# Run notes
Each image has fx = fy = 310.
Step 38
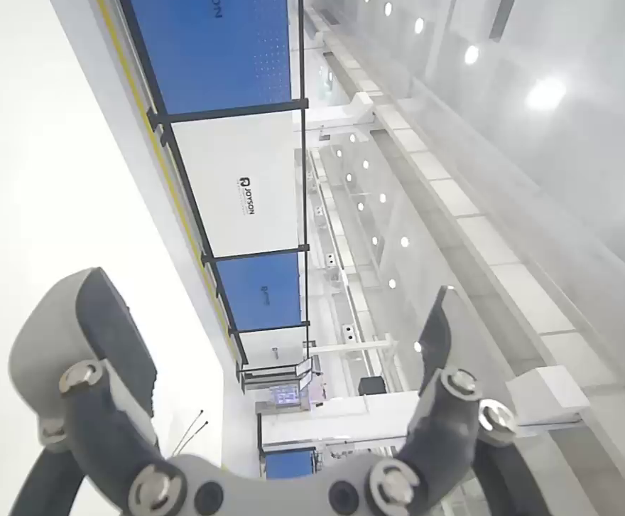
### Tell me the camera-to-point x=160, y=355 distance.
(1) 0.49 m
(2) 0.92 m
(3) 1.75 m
1

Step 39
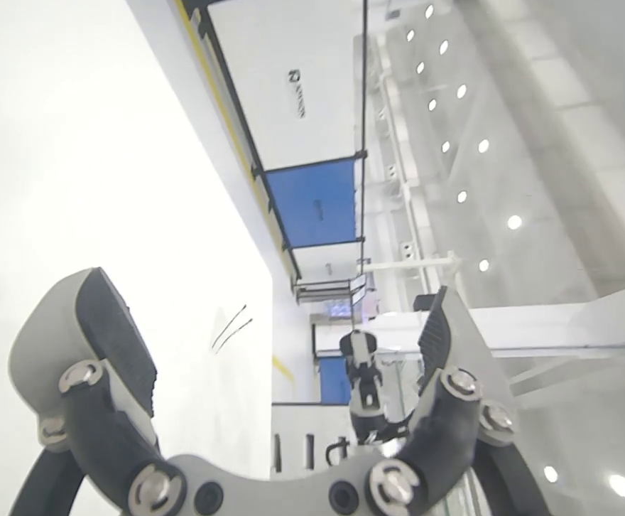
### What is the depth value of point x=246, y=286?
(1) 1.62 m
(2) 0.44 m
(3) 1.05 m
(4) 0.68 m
4

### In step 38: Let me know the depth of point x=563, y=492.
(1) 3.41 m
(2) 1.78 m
1

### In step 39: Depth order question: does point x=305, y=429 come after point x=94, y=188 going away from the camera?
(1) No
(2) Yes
2

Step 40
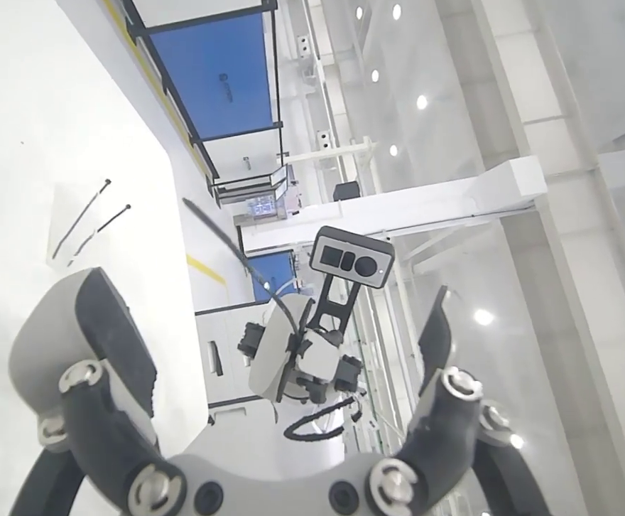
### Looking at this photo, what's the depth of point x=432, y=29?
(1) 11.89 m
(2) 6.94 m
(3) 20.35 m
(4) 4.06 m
4

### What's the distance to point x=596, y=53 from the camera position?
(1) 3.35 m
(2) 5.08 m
1

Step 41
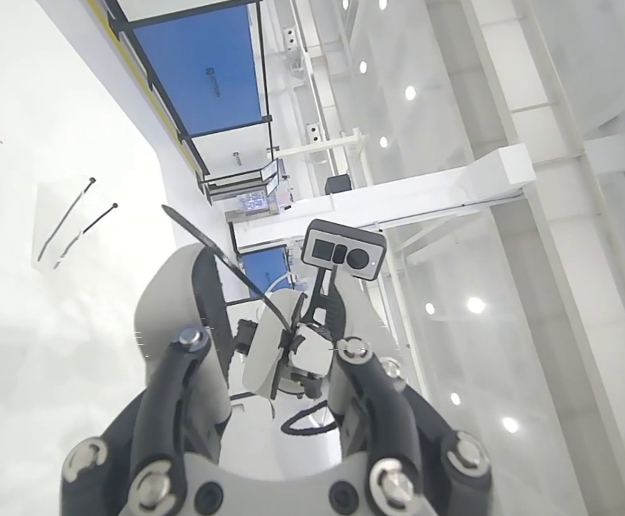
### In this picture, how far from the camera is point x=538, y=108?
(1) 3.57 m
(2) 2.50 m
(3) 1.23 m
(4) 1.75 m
1

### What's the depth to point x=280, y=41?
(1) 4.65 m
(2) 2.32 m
1

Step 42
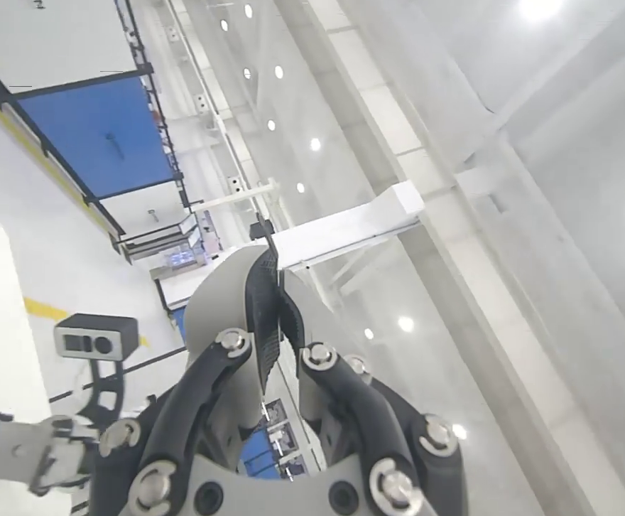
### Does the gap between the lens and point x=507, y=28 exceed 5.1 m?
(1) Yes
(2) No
2

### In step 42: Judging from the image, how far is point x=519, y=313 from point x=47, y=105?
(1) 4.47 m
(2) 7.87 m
1

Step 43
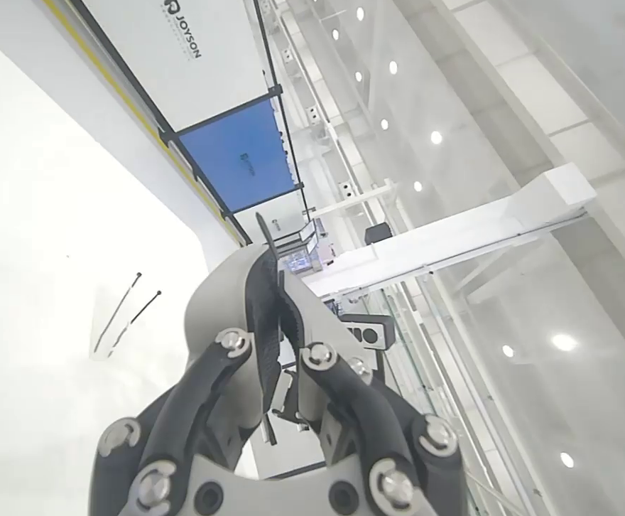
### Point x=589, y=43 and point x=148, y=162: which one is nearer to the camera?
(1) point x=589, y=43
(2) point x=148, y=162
2

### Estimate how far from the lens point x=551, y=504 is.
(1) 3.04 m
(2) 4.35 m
2

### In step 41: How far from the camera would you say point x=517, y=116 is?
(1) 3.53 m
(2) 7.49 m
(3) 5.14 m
1

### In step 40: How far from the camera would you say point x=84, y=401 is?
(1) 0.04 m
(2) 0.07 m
2

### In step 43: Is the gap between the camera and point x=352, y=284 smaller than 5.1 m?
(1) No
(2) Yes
2

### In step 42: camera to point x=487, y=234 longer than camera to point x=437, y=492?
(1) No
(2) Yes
2

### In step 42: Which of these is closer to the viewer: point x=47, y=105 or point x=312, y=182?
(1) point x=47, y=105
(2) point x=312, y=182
1

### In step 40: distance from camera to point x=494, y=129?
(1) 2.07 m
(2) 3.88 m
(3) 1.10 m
2

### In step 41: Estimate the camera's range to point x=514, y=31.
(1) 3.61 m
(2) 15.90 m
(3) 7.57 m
1

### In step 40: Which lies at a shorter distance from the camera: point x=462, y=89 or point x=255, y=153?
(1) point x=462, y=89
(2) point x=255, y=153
2

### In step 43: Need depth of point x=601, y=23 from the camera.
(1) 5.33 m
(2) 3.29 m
2

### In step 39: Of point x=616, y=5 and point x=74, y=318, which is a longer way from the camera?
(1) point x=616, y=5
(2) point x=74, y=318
1

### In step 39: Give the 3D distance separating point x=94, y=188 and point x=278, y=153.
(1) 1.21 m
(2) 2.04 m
2

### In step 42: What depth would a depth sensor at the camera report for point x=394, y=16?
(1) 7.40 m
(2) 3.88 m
2

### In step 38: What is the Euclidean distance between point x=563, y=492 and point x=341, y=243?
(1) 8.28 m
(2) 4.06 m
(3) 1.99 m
2

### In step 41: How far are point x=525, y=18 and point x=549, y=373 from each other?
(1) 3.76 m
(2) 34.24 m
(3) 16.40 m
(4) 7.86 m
1

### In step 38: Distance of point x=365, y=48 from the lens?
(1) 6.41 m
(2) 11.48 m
1

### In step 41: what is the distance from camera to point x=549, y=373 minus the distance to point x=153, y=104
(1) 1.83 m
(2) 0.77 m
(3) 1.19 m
1

